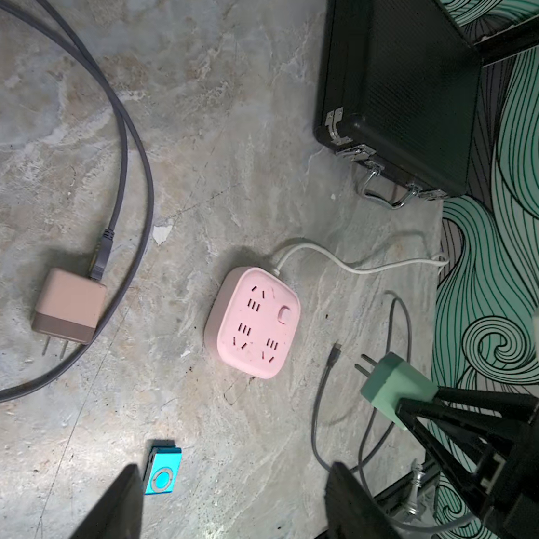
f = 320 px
- Report the distance the pink power strip at pixel <251, 325> lies ahead of the fingertips along the gripper's heading. Give it in centimeters.
- approximately 21.7 cm
- How far is the mint-green two-prong wall adapter at pixel <396, 382> from where the fingertips are, in centimeters?
- approximately 21.7 cm
- How far to the side of the end effector does the pink power strip at pixel <251, 325> lie, in centimeters?
- right 1.8 cm
